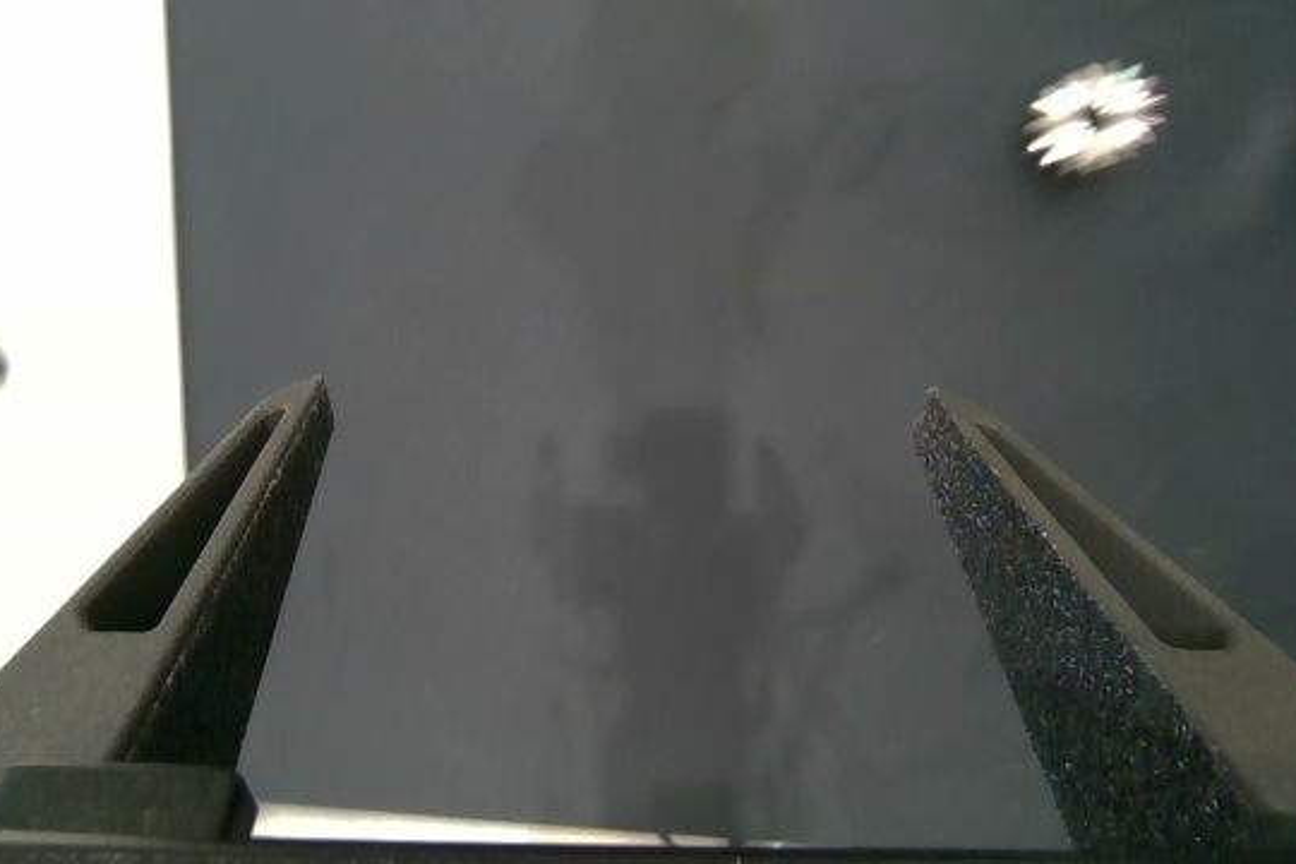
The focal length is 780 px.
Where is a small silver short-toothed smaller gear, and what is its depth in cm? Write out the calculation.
Location: (1095, 121)
Edge pixels: (1076, 73), (1112, 164)
Span in pixels = √((1112 − 1076)² + (164 − 73)²) = 98 px
True span ≈ 4.3 cm
Depth = focal length × true span ÷ span in pixels = 780 × 4.3 ÷ 98 = 34.2 cm
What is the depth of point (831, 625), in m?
0.371
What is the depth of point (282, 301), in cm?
40.6
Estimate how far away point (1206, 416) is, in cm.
34.0
